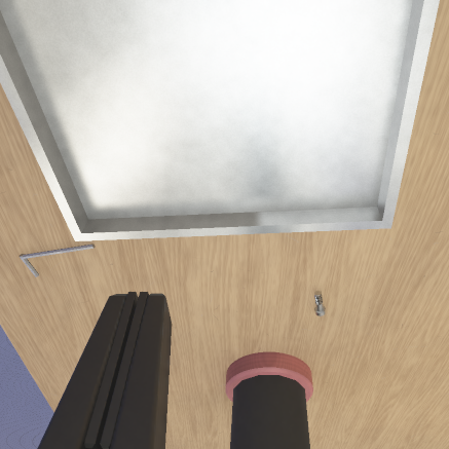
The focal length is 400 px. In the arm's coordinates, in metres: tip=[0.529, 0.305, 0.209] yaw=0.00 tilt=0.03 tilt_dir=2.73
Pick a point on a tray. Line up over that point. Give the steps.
Tray: pixel (213, 109)
Spot straight below the gripper: (207, 77)
Error right in the image ~ 0.001 m
Error up in the image ~ -0.017 m
Image right, in the arm's axes = (cos(yaw), sin(yaw)) = (cos(0.00), sin(0.00)) = (1.000, 0.000)
Image up, in the arm's axes = (-sin(yaw), cos(yaw)) = (0.000, 1.000)
Move = error right * image right + error up * image up = 0.001 * (1.000, 0.000) + (-0.017) * (0.000, 1.000) = (0.001, -0.017) m
Target = tip + move = (0.529, 0.305) + (0.001, -0.017) = (0.530, 0.288) m
Distance to move = sqrt(0.001**2 + (-0.017)**2) = 0.017 m
Lined up to begin with (within 0.02 m)? 0.017 < 0.02, so yes
